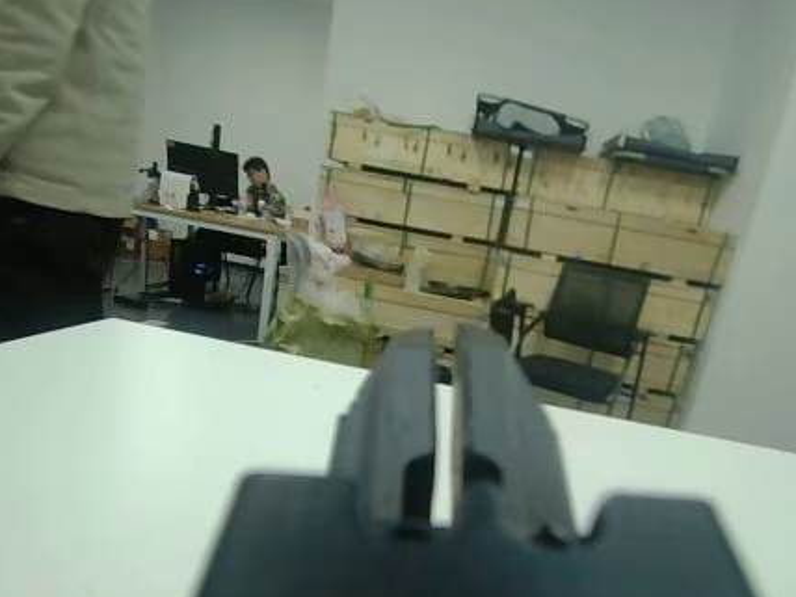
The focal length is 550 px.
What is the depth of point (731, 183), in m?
2.715
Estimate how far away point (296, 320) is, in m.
2.595
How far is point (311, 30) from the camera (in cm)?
371.9
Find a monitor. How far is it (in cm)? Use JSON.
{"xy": [218, 168], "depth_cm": 362.5}
